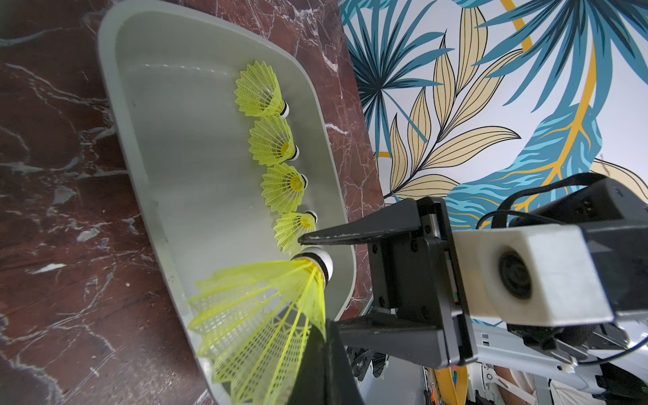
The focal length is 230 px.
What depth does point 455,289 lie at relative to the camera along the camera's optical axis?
14.7cm

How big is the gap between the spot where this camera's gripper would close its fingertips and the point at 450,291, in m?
0.095

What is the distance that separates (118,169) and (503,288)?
0.285m

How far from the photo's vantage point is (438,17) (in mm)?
551

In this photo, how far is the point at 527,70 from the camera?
0.491 m

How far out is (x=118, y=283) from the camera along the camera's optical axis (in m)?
0.188

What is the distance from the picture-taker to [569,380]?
12.83 inches

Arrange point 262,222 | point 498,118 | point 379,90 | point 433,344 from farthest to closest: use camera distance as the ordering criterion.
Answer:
point 379,90 > point 498,118 > point 262,222 > point 433,344

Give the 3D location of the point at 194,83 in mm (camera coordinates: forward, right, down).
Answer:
(258, -146, -126)

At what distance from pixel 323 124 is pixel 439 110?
0.407 metres

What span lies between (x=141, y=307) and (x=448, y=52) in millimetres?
730

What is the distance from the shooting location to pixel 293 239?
0.346 m

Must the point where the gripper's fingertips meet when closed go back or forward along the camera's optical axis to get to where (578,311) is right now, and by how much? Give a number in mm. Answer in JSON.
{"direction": "back", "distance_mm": 20}

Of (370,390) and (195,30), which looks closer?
(195,30)

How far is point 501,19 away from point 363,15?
33.2 cm

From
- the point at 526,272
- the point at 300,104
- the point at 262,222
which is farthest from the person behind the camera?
the point at 300,104

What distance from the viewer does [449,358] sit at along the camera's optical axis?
13.2cm

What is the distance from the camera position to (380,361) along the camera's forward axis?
517 mm

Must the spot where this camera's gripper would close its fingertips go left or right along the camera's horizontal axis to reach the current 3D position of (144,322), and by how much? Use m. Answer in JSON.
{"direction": "left", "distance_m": 0.156}

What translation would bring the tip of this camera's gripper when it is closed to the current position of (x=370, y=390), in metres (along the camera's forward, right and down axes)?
(0.374, 0.098, 0.316)

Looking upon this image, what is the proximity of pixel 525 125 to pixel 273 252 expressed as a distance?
61.1cm

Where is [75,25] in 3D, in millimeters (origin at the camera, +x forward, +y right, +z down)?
(188, -205, -137)

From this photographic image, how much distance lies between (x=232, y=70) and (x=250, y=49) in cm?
3.8

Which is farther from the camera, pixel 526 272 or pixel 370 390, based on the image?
pixel 370 390

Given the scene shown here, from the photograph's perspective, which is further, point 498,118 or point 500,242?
point 498,118

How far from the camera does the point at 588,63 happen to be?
443 millimetres

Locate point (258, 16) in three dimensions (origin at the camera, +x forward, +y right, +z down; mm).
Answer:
(362, -104, -278)
